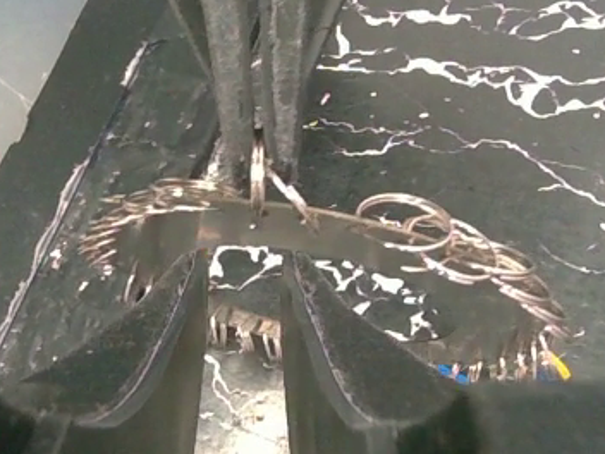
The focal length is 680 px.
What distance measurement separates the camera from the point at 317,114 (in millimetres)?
369

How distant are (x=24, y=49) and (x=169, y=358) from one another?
39.2 cm

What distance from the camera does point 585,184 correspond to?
331mm

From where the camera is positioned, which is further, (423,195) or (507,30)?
(507,30)

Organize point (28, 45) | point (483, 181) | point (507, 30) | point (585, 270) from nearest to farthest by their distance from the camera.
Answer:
point (585, 270)
point (483, 181)
point (507, 30)
point (28, 45)

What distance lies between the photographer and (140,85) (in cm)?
39.8

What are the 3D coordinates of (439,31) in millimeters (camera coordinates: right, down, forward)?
(76, -109, 375)

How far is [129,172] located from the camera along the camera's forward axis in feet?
1.240

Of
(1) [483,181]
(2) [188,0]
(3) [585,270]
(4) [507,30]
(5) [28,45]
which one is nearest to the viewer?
(2) [188,0]

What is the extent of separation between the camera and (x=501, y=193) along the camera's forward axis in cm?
33.6

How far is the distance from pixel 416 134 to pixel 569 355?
0.128 m

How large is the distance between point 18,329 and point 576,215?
287 millimetres

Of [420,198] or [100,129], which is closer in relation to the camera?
[420,198]

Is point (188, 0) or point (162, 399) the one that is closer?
point (162, 399)

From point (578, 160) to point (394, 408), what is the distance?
0.979 ft

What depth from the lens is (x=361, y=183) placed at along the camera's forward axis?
0.350 m

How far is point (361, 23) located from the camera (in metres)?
0.387

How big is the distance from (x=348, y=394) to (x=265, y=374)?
253mm

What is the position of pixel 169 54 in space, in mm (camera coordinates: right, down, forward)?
(-82, -106, 403)

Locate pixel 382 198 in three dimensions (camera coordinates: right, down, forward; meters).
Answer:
(0.039, -0.014, 0.339)

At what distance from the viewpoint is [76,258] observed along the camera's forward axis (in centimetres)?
36.2

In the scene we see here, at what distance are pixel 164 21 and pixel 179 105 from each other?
0.064 metres

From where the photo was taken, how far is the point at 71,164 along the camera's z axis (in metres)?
0.383
